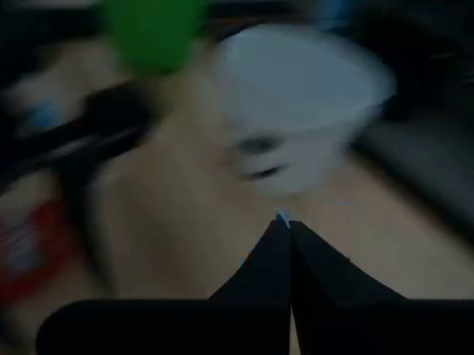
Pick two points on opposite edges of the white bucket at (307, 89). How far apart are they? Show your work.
Actual size ≈ 14.3 cm
Edge pixels: (221, 45), (346, 145)
Apparent size = √((346 - 221)² + (145 - 45)²) = 160 px
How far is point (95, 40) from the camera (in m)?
0.482
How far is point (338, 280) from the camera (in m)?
0.065
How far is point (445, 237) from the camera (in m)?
0.331
